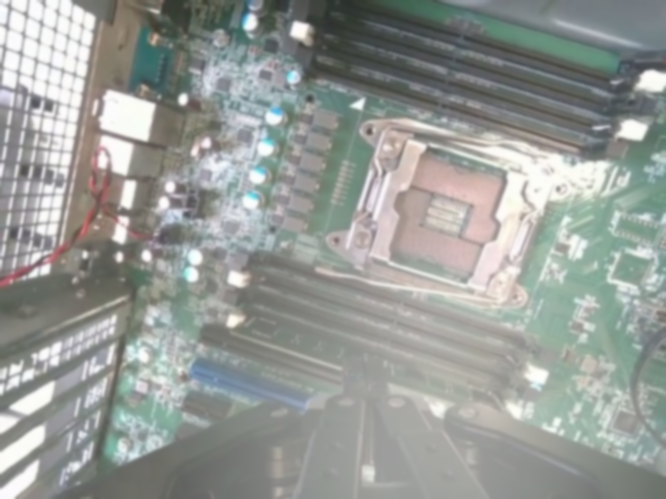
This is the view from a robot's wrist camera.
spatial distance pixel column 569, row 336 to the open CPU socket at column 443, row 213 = 0.09 meters
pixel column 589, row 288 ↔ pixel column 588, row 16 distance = 0.12 meters
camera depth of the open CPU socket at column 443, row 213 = 0.20 meters
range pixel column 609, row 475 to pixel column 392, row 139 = 0.15 meters
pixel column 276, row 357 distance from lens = 0.21 meters
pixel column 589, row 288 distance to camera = 0.20 meters
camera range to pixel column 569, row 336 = 0.20 meters
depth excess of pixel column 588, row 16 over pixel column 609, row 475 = 0.09 meters
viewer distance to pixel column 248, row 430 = 0.09 meters
